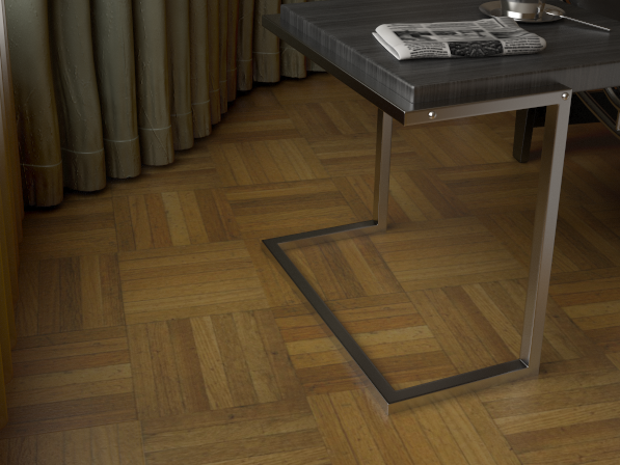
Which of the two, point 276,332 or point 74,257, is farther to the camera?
point 74,257

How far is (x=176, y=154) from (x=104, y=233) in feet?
1.43

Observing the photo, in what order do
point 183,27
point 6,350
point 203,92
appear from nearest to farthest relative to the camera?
1. point 6,350
2. point 183,27
3. point 203,92

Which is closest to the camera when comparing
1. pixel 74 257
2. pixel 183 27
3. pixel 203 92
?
pixel 74 257

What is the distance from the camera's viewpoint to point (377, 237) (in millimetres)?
1962

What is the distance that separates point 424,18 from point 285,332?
60cm

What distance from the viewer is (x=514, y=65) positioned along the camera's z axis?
1.34 m

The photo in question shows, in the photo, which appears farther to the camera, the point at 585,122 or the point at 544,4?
the point at 585,122

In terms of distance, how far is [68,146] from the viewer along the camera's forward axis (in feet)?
6.70

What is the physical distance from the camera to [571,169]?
229 cm

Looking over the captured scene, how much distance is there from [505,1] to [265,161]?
882mm

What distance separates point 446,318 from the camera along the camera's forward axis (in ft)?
5.58

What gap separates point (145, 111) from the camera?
2146mm

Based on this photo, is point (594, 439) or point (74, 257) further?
point (74, 257)

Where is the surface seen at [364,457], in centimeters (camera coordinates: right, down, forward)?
(8, 32, 138)

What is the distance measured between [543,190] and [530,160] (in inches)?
37.8

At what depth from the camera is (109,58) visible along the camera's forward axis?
6.60 feet

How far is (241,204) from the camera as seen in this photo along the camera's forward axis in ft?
6.82

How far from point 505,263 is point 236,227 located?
0.56m

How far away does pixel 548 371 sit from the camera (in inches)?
61.9

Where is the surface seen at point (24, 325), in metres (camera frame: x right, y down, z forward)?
(-0.50, 0.16, 1.65)

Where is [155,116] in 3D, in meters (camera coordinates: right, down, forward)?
(-0.37, -0.27, 2.15)

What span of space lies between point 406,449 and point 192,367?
38 centimetres
